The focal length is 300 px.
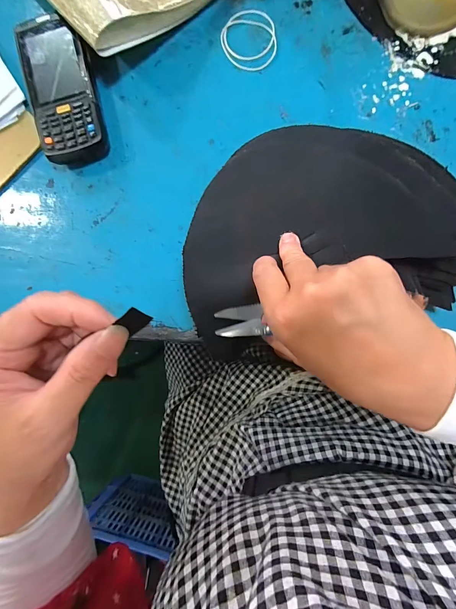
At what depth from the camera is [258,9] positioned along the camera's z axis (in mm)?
310

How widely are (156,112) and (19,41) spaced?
0.494ft

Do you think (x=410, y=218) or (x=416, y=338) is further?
(x=410, y=218)

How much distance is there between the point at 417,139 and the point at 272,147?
15.6 centimetres

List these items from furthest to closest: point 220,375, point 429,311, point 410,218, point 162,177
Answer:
point 220,375 > point 162,177 > point 429,311 > point 410,218

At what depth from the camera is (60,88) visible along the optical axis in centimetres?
30.1

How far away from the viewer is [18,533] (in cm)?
17.9

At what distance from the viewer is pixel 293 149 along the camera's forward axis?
0.242 metres

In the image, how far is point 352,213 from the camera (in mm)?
230

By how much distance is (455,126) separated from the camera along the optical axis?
0.941 feet

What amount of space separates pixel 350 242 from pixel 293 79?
19.5cm

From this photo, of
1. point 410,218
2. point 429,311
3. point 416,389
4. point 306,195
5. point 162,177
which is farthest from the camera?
point 162,177

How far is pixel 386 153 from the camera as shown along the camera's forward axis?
216 mm

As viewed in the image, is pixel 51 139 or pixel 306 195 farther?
pixel 51 139

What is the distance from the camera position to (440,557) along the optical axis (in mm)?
156

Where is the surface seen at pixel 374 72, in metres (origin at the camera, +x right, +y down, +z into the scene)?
(0.144, -0.227, 0.295)

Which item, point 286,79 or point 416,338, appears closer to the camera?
point 416,338

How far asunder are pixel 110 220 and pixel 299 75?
9.59 inches

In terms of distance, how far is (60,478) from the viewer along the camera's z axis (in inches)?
7.94

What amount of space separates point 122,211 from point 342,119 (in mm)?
242

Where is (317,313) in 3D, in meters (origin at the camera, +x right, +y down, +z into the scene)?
(0.047, 0.005, 0.160)

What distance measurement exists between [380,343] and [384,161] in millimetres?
141

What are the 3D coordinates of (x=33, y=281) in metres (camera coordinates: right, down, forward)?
(-0.215, -0.025, 0.333)
